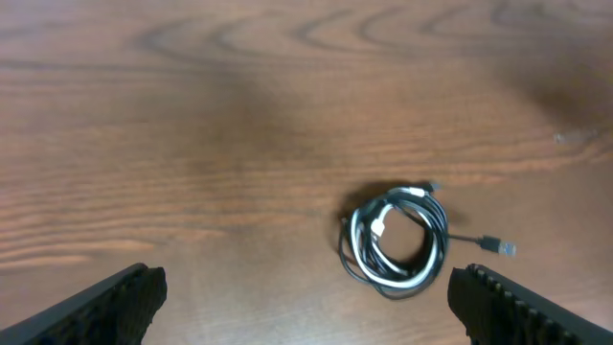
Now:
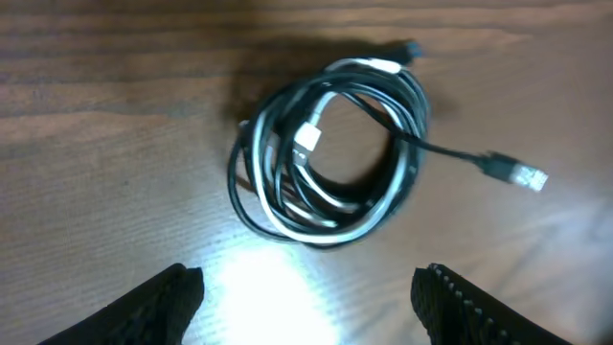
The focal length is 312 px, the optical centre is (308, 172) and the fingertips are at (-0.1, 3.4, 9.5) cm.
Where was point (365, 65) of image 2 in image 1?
[406, 191]
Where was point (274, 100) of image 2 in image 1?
[360, 206]
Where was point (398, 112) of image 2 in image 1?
[427, 216]
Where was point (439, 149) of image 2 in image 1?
[455, 236]
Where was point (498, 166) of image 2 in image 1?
[489, 242]
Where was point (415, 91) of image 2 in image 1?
[436, 205]
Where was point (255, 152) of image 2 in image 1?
[352, 233]
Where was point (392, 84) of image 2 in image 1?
[422, 200]
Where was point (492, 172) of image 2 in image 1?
[486, 246]
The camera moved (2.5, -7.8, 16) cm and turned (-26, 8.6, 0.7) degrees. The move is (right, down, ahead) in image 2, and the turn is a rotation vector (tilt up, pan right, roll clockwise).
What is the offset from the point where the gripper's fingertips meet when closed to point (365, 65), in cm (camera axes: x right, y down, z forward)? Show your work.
Match in image 1: (406, 191)
Lens distortion: small, but the parallax is too slight for a reliable depth
Depth by eye ≈ 18.3 cm
Right of the camera = (x - centre x) · depth / focal length = (365 - 308) · 18.3 / 312 = 3.3 cm
Down from the camera = (y - centre y) · depth / focal length = (65 - 172) · 18.3 / 312 = -6.3 cm
Offset = (right, down, depth) - fingertips = (3.3, -6.3, 18.3) - (-0.1, 3.4, 9.5) = (3.4, -9.7, 8.8) cm
Would the fingertips close on that exact spot? no
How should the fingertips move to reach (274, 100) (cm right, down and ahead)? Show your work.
Match in image 1: (360, 206)
Lens distortion: small
With the camera's turn undone = (360, 206) rotated by (26, -8.6, -0.7) degrees = (313, 60)
Shift in y = 60 - 100 = -40 px
Pixels from centre = 60 - 172 = -112 px
Depth = (focal length · move down - pixels from centre · move ahead) / shift = (312 · (-7.8) - (-112) · 16) / (-40) = (-2433.6 - (-1792)) / (-40) = -641.6 / (-40) = 16.0 cm
Right of the camera = (x - centre x) · depth / focal length = (274 - 308) · 16.0 / 312 = -1.7 cm
Down from the camera = (y - centre y) · depth / focal length = (100 - 172) · 16.0 / 312 = -3.7 cm
Offset = (right, down, depth) - fingertips = (-1.7, -3.7, 16.0) - (-0.1, 3.4, 9.5) = (-1.6, -7.1, 6.5) cm
Would the fingertips close on that exact spot? no
